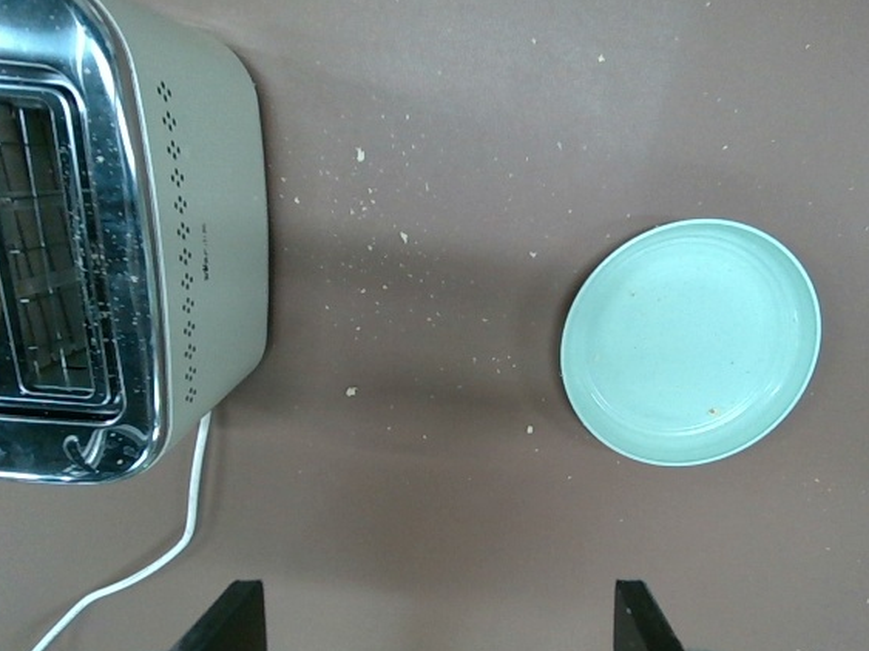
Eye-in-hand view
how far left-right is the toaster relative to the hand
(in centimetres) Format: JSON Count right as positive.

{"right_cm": -14.9}

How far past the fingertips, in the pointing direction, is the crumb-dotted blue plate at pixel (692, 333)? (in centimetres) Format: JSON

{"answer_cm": 31.7}

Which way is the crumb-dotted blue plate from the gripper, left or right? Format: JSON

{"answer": "right"}

